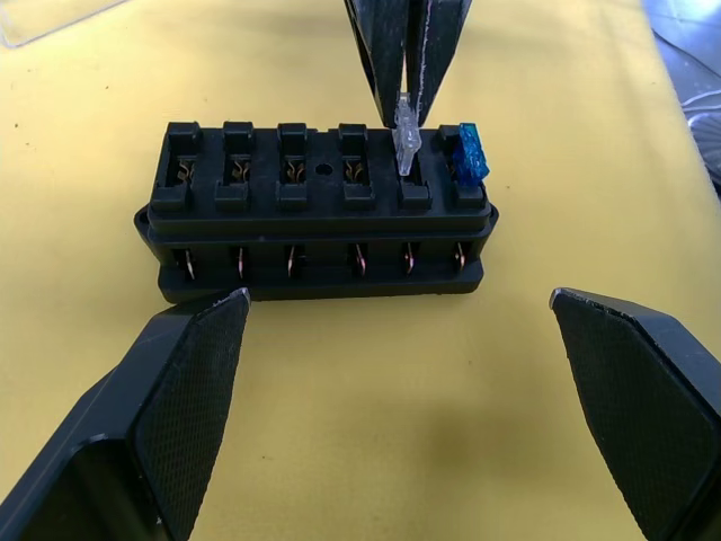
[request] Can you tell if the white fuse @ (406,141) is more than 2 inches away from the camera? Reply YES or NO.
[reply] YES
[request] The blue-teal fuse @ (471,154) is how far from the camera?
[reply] The camera sees the blue-teal fuse @ (471,154) at a depth of 4.7 inches.
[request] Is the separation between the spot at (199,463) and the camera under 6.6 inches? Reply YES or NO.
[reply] YES
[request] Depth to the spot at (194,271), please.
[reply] The camera sees the spot at (194,271) at a depth of 4.9 inches.
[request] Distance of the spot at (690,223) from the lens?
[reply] The z-distance from the camera to the spot at (690,223) is 6.5 inches.
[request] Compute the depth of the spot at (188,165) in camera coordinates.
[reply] Looking through the camera, the spot at (188,165) is about 5.0 inches away.
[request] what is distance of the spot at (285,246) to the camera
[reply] The spot at (285,246) appears at a camera distance of 4.8 inches.
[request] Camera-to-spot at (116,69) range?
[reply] The estimated depth of the spot at (116,69) from the camera is 7.3 inches.
